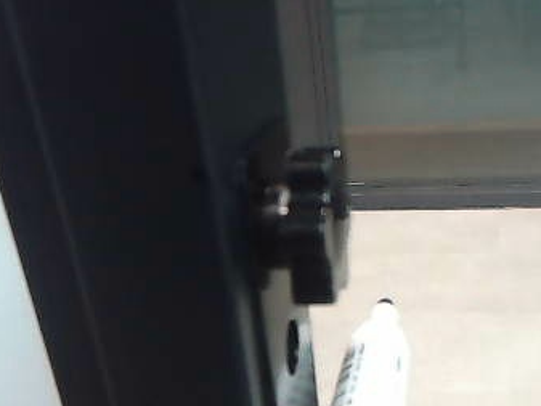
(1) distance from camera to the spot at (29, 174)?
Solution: ~9.6 cm.
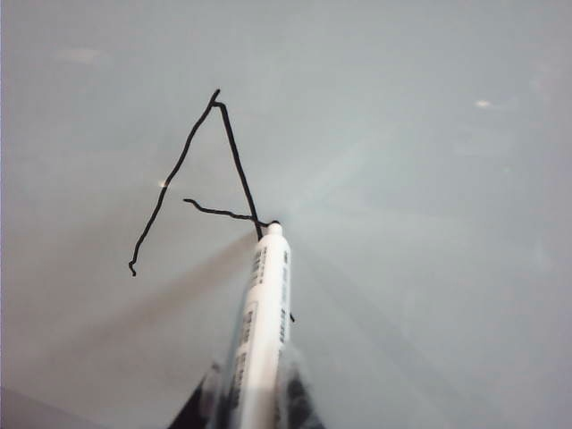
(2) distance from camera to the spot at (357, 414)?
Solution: ~22.1 cm.
